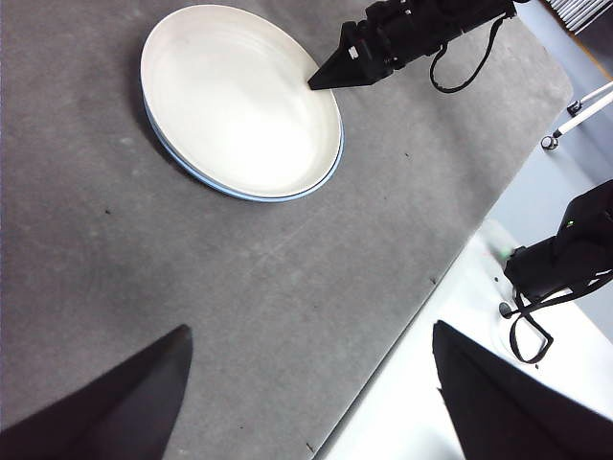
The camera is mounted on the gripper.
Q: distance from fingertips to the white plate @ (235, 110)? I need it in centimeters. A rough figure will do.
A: 36 centimeters, roughly.
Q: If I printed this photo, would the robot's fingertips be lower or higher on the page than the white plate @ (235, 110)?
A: The robot's fingertips are lower in the photo.
